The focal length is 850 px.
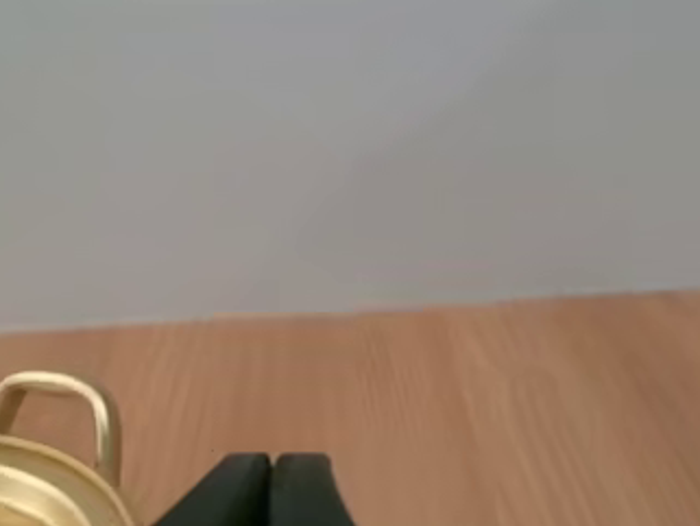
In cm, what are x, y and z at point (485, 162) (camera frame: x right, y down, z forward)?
(7.7, -5.7, 48.1)

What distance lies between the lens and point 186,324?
508mm

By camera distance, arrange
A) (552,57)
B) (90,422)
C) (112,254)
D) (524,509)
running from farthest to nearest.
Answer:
(112,254) > (552,57) > (90,422) > (524,509)

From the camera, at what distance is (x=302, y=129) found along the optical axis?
46.9cm

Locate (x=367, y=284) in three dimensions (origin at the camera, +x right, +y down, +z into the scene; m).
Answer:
(0.011, 0.013, 0.511)

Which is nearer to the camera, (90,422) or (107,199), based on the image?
(90,422)

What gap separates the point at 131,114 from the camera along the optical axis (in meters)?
0.462

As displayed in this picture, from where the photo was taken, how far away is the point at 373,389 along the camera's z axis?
43.2 cm

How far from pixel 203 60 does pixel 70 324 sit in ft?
0.598

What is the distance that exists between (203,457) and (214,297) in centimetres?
14.0

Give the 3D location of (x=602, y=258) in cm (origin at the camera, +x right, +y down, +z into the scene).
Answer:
(15.3, -0.3, 51.0)

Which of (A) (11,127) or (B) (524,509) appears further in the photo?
(A) (11,127)

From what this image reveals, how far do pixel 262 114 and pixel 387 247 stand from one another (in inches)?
4.19

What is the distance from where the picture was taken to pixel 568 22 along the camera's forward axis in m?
0.448

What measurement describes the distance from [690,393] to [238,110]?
27.5 cm

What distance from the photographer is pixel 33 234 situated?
491 millimetres

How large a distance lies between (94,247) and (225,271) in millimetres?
76

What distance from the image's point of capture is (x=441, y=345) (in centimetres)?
46.7

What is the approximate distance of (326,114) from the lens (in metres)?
0.466

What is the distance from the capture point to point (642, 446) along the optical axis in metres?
0.376

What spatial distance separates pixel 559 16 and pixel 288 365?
0.770 ft

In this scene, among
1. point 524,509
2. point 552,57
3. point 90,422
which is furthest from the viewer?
point 552,57
